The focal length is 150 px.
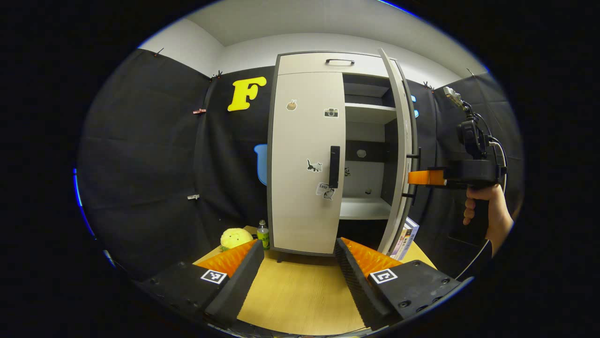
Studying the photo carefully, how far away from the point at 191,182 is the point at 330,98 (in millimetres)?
1121

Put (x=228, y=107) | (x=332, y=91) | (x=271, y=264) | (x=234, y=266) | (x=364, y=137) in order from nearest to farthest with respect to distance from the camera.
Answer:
(x=234, y=266), (x=332, y=91), (x=271, y=264), (x=364, y=137), (x=228, y=107)

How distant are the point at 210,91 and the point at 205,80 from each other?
0.153m

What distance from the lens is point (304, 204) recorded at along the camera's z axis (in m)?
0.522

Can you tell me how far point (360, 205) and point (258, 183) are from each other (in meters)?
0.653

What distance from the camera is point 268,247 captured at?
0.712m

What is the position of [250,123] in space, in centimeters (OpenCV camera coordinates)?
(-33.2, -36.6, 92.7)

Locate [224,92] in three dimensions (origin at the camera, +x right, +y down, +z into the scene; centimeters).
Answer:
(-59.7, -71.2, 93.2)

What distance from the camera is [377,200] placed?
26.81 inches

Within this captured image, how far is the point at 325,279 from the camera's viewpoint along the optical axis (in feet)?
1.615

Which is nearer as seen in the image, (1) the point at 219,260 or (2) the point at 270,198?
(1) the point at 219,260

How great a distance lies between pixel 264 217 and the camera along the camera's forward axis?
99.8cm

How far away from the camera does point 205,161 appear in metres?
0.988

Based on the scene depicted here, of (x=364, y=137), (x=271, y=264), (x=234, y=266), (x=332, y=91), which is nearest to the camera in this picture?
(x=234, y=266)

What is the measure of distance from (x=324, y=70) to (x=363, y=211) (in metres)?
0.648

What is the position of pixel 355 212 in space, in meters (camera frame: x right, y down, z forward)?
(0.220, 0.181, 0.538)

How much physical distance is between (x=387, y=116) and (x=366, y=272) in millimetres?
652

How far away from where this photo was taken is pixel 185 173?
2.903 feet

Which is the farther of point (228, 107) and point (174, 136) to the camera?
point (228, 107)

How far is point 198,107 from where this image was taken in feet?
2.964

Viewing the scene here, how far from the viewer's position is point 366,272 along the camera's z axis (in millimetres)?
74

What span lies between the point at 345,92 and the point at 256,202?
3.092 ft

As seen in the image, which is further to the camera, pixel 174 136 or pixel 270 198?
pixel 174 136
